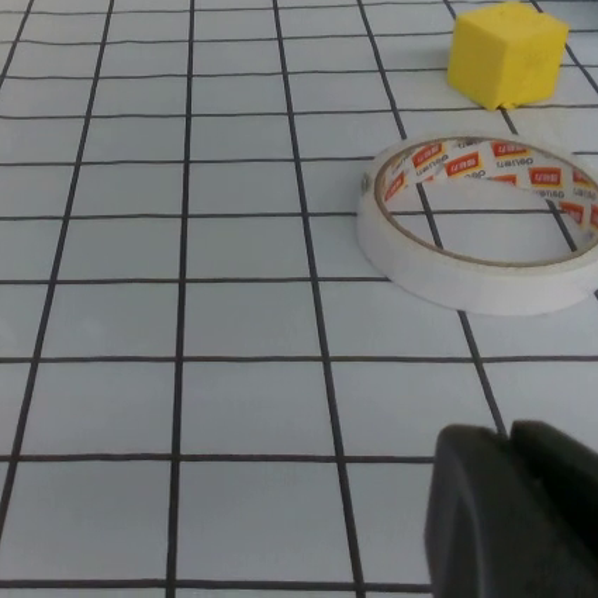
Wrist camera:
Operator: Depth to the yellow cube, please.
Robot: 40.3 centimetres
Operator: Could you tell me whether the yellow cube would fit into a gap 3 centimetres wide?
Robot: No
